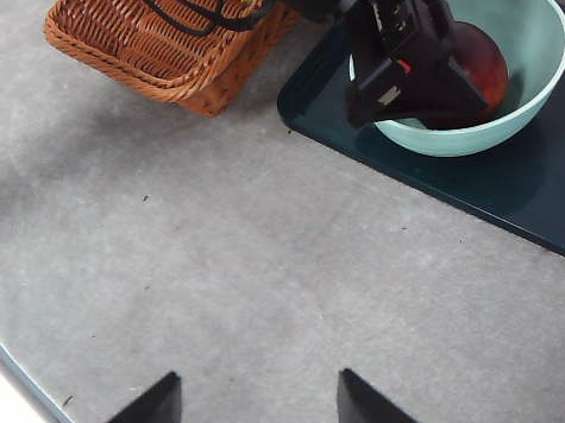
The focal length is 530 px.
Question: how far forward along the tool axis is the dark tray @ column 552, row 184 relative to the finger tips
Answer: Roughly 20.5 centimeters ahead of the tips.

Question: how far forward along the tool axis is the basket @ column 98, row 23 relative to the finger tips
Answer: Roughly 41.3 centimeters ahead of the tips.

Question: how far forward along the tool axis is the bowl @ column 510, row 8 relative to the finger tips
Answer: Roughly 24.4 centimeters ahead of the tips.

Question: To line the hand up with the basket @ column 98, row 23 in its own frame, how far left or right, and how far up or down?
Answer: Go 13.9 centimeters left and 9.5 centimeters up.

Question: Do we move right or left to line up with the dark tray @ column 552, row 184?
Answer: Looks like right.

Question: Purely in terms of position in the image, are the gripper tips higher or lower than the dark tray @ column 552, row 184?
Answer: In the image, the gripper tips appear lower than the dark tray @ column 552, row 184.

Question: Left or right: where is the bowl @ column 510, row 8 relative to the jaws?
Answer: Right for the bowl @ column 510, row 8.

